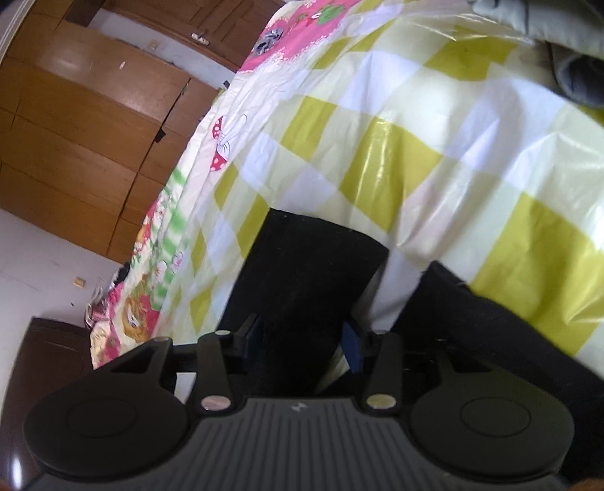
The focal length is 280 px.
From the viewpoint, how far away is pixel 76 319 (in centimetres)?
140.7

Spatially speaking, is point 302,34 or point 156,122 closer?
point 302,34

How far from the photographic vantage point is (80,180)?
5.434 ft

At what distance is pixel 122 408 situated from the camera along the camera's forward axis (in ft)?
0.15

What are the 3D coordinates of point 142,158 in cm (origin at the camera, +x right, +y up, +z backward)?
(-115.9, 71.1, -179.2)

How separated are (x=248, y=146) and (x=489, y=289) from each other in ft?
1.12

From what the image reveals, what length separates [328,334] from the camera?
130mm

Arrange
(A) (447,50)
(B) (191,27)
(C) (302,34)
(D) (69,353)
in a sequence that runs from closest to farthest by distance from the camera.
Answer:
(A) (447,50) → (C) (302,34) → (D) (69,353) → (B) (191,27)

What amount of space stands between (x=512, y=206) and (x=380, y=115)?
113 millimetres

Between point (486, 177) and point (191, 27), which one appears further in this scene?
point (191, 27)

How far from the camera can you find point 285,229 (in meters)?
0.15

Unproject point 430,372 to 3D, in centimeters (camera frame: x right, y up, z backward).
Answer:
(3.9, -3.5, -7.2)

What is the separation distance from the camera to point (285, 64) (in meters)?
0.43

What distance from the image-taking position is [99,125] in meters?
1.52

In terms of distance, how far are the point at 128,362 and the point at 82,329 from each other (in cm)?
174.7

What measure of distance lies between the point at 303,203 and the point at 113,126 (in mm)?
2115

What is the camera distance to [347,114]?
0.20 meters

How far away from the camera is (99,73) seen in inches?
52.01

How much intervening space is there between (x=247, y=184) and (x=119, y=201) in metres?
2.09

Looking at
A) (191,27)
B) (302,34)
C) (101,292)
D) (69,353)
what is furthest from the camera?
(191,27)

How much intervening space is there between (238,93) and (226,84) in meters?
1.39

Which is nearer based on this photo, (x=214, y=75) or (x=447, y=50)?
(x=447, y=50)

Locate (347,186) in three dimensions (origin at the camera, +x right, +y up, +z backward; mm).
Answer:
(30, 42, -170)
